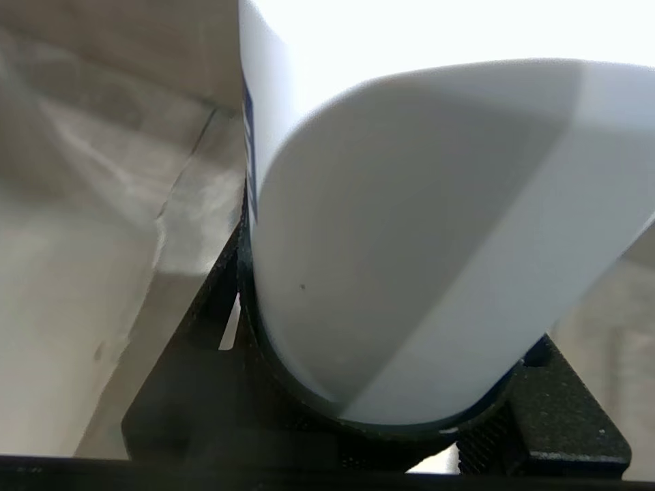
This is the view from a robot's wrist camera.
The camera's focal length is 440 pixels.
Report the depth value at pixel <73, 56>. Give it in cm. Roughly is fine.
47
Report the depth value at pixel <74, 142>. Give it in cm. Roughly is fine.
44
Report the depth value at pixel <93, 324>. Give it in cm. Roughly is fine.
34
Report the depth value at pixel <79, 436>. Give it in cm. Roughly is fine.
34
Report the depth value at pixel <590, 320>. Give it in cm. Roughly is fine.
46
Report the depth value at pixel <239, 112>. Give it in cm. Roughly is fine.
49
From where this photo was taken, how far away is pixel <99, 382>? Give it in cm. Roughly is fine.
35
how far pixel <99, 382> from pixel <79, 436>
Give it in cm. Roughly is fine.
4
